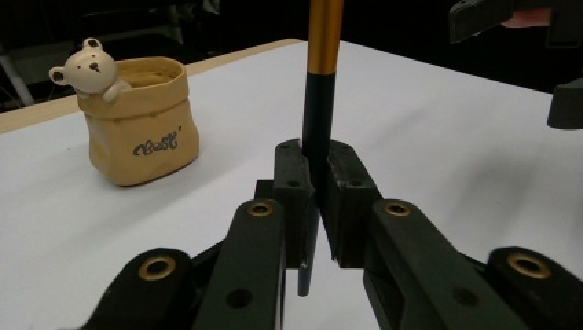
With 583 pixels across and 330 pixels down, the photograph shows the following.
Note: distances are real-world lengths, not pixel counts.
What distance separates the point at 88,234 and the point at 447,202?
0.850ft

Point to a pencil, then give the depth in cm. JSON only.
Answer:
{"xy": [316, 103], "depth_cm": 8.8}

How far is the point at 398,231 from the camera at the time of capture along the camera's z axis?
0.066 metres

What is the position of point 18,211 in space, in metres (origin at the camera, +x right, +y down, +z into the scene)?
(-0.194, 0.033, 0.210)

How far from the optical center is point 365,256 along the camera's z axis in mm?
85

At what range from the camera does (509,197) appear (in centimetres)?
23.9

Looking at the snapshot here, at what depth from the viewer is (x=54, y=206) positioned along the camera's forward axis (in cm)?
21.4

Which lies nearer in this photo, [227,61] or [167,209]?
[167,209]

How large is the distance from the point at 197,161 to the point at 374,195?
0.210m

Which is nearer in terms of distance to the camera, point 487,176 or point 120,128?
point 120,128

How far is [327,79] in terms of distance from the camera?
3.33 inches

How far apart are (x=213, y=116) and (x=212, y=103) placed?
1.19 inches

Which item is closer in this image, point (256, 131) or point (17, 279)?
point (17, 279)

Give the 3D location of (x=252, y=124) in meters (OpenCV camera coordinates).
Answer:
(-0.041, -0.043, 0.315)

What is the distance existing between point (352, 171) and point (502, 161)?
0.262 m

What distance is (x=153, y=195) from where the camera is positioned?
0.227 meters

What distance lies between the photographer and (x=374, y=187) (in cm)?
8.0

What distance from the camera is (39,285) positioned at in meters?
0.168
